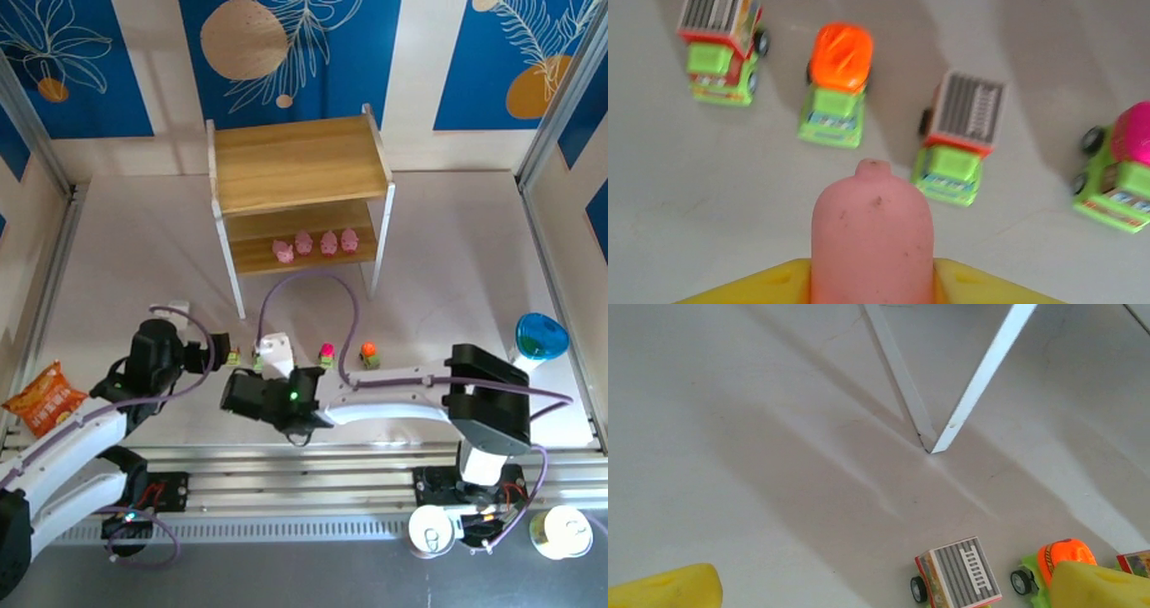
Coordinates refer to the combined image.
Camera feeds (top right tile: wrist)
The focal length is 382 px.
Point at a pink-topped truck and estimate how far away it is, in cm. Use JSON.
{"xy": [1133, 166], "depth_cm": 15.1}
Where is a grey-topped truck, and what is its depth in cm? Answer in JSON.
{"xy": [720, 38], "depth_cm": 16.4}
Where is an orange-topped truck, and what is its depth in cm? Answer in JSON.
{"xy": [837, 84], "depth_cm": 16.0}
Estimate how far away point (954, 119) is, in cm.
15.1
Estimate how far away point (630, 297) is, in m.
0.172
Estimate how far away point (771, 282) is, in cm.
7.9
